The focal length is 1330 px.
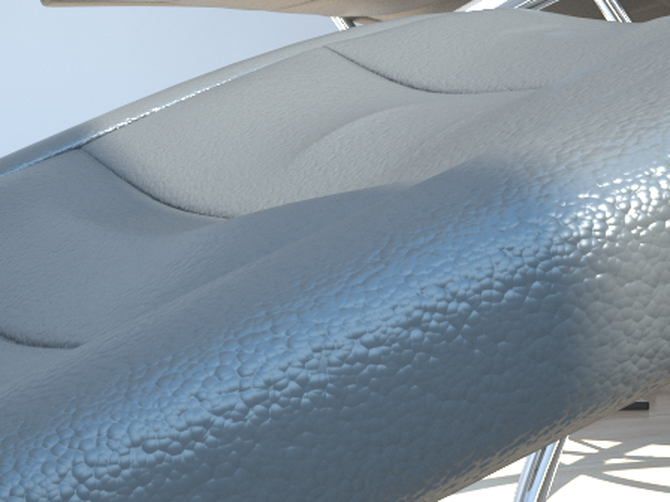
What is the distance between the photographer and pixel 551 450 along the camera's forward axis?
1377 millimetres

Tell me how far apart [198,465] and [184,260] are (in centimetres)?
12

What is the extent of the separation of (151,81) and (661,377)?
5997 mm

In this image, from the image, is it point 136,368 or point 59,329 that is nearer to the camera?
point 136,368

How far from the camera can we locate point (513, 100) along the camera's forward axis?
1.64 ft

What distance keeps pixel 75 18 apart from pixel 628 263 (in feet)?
19.5

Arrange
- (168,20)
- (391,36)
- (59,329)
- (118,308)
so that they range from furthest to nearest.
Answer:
(168,20) > (391,36) > (59,329) > (118,308)

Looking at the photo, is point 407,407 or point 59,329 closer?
point 407,407

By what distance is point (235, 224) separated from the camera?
1.27 feet

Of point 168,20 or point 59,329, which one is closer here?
point 59,329

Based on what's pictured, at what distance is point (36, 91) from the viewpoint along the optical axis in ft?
19.5

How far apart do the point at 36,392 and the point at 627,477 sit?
1645mm

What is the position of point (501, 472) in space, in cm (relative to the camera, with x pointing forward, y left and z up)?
(185, -23, -31)

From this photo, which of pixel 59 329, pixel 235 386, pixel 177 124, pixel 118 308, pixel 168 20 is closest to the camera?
pixel 235 386

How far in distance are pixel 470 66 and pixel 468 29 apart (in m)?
0.08

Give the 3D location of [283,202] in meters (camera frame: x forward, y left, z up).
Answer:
(0.56, 0.02, 0.02)

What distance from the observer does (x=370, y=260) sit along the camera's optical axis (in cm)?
28

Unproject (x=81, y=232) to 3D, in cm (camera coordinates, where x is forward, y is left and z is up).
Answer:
(57, 11, 1)

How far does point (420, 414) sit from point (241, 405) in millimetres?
37

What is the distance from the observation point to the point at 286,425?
0.26 m

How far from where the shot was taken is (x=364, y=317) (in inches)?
10.6

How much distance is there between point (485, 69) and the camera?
73 cm

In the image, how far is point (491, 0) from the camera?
1071 mm
